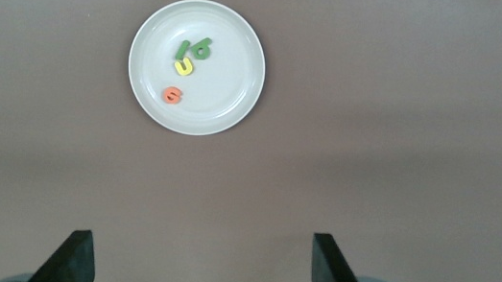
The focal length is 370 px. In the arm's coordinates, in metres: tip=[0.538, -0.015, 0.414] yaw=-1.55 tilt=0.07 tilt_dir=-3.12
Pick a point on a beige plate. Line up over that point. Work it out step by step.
Beige plate: pixel (228, 90)
Going straight down, the gripper lands at: (221, 94)
Offset right in the image ≈ 0.012 m
Offset up in the image ≈ 0.006 m
Image right, in the arm's axes = (cos(yaw), sin(yaw)) = (cos(-1.55), sin(-1.55)) = (0.021, -1.000)
Image up, in the arm's axes = (-sin(yaw), cos(yaw)) = (1.000, 0.021)
Move = offset right × image right + offset up × image up = 0.012 × (0.021, -1.000) + 0.006 × (1.000, 0.021) = (0.006, -0.012) m
Target = tip + move = (0.538, -0.015) + (0.006, -0.012) = (0.544, -0.027) m
Length of the move = √(0.006² + (-0.012)²) = 0.013 m
Lined up before moving (within 0.02 m)? 0.013 < 0.02, so yes
